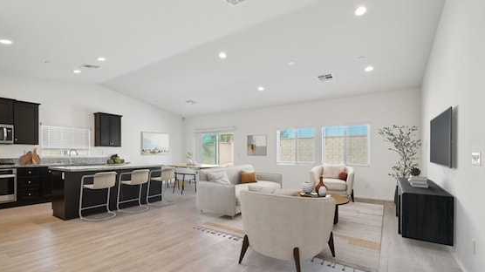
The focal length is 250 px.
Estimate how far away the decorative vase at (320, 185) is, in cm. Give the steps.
Edges: (320, 175), (326, 191)
Actual size ≈ 27.3 cm
Apparent size = √((326 - 320)² + (191 - 175)²) = 17 px
Depth = focal length · actual size / apparent size = 250 · 27.3 / 17 = 401.5 cm
